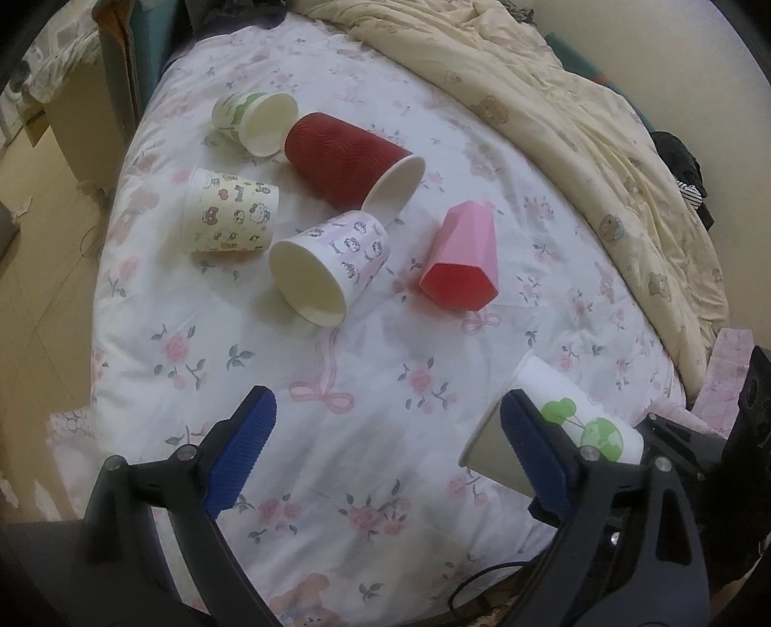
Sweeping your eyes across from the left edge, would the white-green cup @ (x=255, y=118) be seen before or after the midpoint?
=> before
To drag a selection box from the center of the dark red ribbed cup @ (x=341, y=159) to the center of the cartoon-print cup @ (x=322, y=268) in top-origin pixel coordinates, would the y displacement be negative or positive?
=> positive
